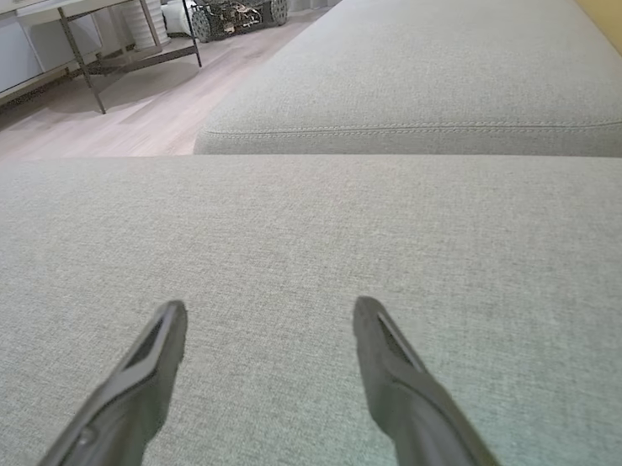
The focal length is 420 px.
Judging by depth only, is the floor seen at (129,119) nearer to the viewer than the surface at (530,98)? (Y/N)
N

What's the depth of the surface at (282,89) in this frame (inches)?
23.1 in

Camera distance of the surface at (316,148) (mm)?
522 mm

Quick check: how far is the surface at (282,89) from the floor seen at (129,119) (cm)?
147.2 cm

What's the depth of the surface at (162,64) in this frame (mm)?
2671 mm

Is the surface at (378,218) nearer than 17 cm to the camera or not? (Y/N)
N

